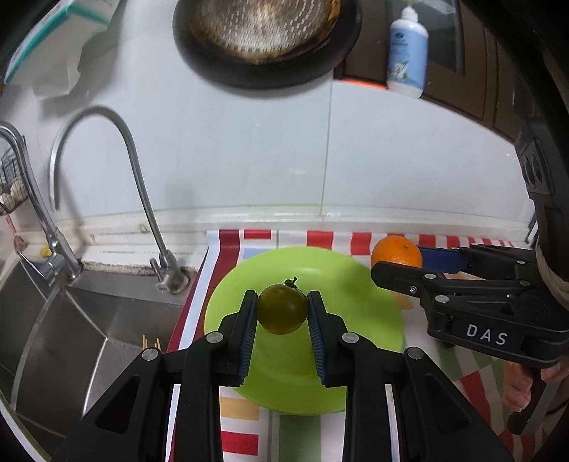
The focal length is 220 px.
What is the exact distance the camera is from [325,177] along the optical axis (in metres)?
0.297

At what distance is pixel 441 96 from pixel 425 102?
114 millimetres

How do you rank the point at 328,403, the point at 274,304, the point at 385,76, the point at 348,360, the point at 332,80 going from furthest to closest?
the point at 385,76 → the point at 332,80 → the point at 328,403 → the point at 274,304 → the point at 348,360

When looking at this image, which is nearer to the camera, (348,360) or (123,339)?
(348,360)

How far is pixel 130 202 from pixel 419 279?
40.8 centimetres

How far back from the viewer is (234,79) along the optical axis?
0.197 meters

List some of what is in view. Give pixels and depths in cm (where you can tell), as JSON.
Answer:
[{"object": "dark green fruit", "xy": [282, 308], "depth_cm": 10.4}, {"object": "green plate", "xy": [370, 320], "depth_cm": 22.3}, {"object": "sink", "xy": [71, 337]}]

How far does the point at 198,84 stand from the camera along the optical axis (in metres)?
0.209

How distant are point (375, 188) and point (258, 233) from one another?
192 millimetres

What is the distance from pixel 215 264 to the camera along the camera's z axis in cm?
30.9

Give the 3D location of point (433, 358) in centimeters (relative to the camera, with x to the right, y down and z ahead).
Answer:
(17.5, 13.5, 18.1)

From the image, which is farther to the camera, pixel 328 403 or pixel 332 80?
pixel 332 80

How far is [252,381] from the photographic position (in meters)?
0.166

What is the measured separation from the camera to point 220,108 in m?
0.233

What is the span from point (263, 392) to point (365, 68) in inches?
17.13

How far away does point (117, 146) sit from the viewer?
0.809 ft

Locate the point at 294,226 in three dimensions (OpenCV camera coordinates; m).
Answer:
(0.019, -0.022, 0.327)

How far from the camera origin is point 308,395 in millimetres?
156
